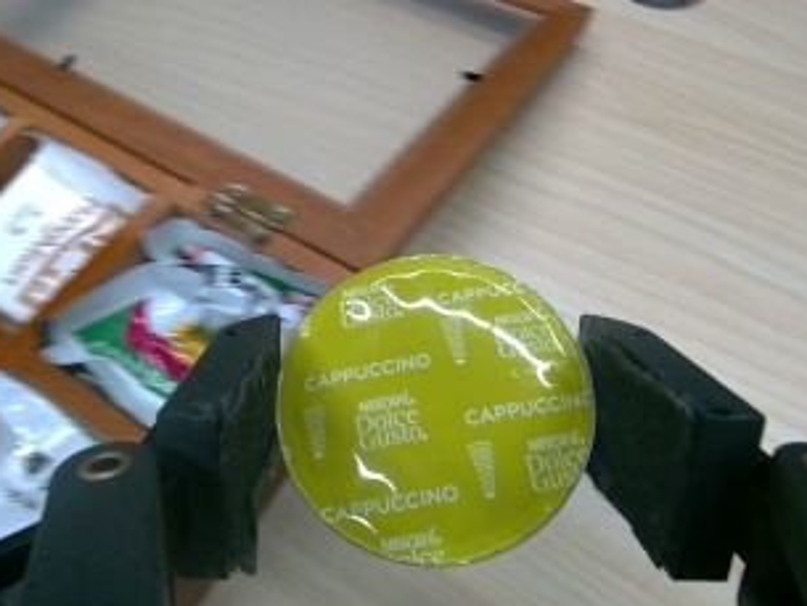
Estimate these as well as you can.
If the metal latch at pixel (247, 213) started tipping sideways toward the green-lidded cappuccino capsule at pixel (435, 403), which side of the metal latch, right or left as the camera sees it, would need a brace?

right

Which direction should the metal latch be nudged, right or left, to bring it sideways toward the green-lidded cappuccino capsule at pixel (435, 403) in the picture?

right

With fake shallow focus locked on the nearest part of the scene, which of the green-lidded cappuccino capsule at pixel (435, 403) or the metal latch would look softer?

the metal latch

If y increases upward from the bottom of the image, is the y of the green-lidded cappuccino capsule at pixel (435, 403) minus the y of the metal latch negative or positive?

negative

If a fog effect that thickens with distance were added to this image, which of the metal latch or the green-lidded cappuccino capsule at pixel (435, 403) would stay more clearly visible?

the green-lidded cappuccino capsule

